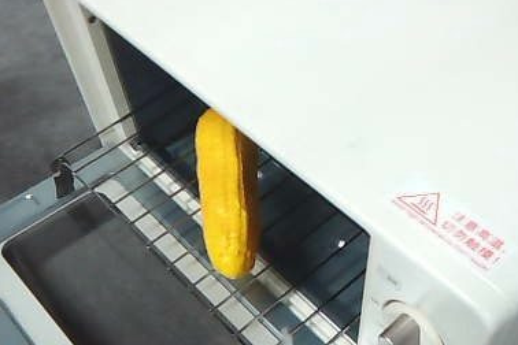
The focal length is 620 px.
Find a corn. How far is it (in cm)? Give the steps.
Position in the image: (226, 154)
Opposite edges: (200, 194), (256, 192)
Span in the image = sqrt((256 - 200)^2 + (194 - 192)^2) = 56 px
Actual span ≈ 3.6 cm
Distance from the camera = focal length * actual span / span in the image = 620 * 3.6 / 56 = 39.9 cm
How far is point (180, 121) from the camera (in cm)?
52.7
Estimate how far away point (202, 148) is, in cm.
40.0
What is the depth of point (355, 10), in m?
0.34
